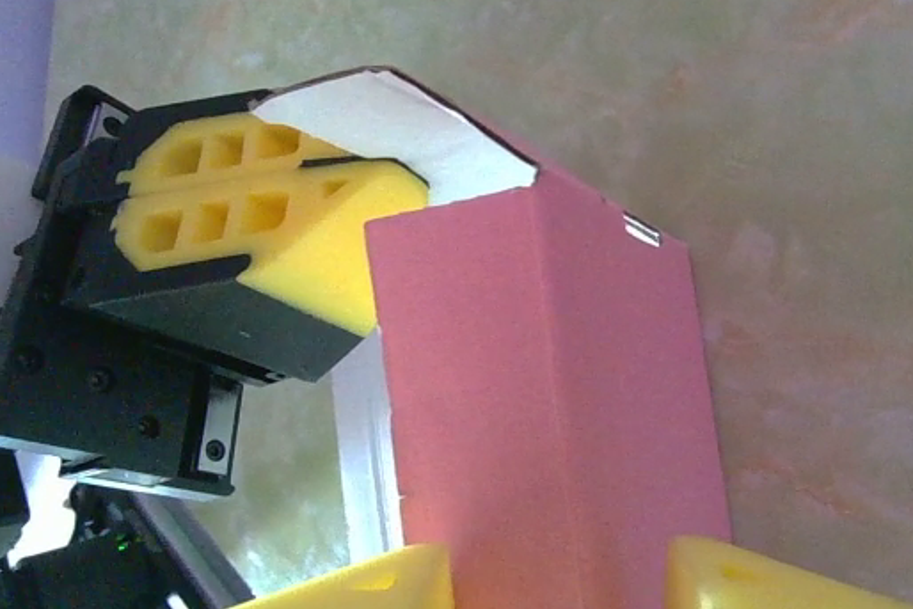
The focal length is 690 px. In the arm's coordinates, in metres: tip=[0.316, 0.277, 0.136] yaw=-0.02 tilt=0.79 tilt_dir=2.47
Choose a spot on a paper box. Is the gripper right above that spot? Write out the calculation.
Paper box: pixel (546, 387)
Going straight down, the gripper lands at: (557, 572)
Gap right in the image ≈ 0.002 m
Gap up in the image ≈ 0.026 m
Image right, in the arm's axes = (cos(yaw), sin(yaw)) = (cos(-0.02), sin(-0.02)) = (1.000, -0.020)
Image up, in the arm's axes = (-sin(yaw), cos(yaw)) = (0.020, 1.000)
Move = gap right × image right + gap up × image up = 0.002 × (1.000, -0.020) + 0.026 × (0.020, 1.000) = (0.003, 0.026) m
New position = tip + move = (0.316, 0.277) + (0.003, 0.026) = (0.319, 0.303) m
Distance to move = √(0.003² + 0.026²) = 0.026 m
Lined up (within 0.02 m)? 0.026 ≥ 0.02, so no
